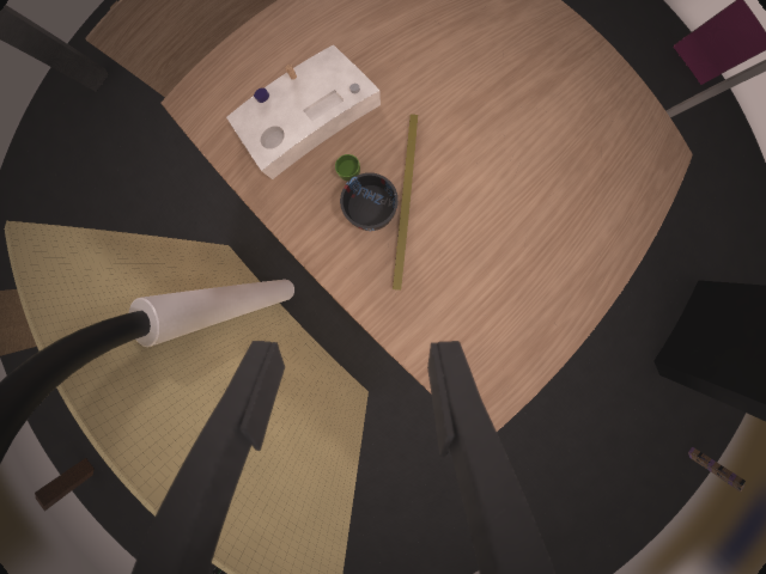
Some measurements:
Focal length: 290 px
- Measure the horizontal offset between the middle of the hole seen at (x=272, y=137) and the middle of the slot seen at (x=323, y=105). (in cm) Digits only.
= 8.4
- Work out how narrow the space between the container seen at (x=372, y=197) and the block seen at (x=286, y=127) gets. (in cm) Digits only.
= 9.1
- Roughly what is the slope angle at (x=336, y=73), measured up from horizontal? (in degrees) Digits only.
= 0
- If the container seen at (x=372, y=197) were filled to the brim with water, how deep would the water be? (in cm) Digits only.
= 3.9
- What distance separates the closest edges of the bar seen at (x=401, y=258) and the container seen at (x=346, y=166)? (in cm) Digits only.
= 6.2
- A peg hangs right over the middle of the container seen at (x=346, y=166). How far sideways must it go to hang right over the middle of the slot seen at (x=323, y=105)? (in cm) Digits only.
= 9.6
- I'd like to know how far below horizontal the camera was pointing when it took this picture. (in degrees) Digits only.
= 86
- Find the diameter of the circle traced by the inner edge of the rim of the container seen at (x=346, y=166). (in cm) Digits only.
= 3.1
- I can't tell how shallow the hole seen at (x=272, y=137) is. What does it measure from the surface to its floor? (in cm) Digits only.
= 1.7
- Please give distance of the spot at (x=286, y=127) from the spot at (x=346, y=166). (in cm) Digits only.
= 10.4
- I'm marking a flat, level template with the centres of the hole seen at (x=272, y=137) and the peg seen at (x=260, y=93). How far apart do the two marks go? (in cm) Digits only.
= 7.8
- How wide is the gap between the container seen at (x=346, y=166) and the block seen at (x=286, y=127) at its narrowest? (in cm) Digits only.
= 4.7
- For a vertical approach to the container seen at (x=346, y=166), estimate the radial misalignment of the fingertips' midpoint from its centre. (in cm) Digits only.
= 18.1
